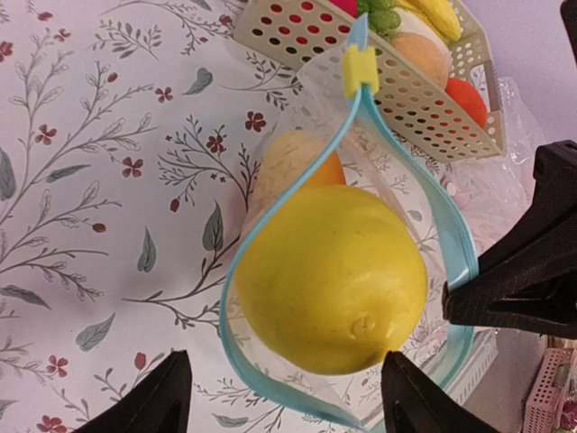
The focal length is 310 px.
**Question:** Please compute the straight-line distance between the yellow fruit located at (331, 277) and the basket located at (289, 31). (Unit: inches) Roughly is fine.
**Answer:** 7

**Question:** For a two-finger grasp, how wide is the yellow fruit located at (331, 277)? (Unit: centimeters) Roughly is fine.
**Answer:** 7

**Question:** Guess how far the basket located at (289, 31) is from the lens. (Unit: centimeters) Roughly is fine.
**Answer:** 19

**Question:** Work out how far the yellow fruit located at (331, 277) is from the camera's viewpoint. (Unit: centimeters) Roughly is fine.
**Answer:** 9

